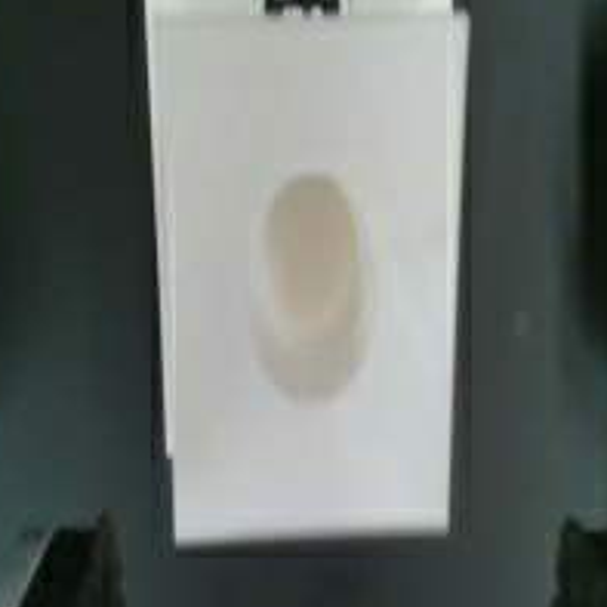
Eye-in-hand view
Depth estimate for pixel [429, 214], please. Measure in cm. 9.2
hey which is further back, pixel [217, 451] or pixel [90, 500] pixel [90, 500]
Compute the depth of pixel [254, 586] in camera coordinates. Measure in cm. 17.2
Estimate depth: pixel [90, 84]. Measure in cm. 14.6
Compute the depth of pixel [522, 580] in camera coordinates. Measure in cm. 17.7
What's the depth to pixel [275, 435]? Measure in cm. 9.7
